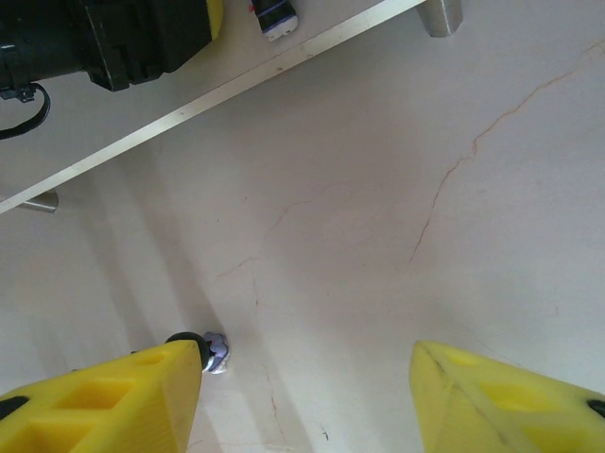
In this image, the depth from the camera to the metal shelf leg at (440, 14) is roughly 23.2 cm.
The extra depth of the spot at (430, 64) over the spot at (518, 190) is 3.6 cm.
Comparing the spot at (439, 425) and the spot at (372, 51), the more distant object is the spot at (372, 51).
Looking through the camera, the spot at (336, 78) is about 28.6 cm away.
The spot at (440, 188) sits 23.7 cm from the camera.
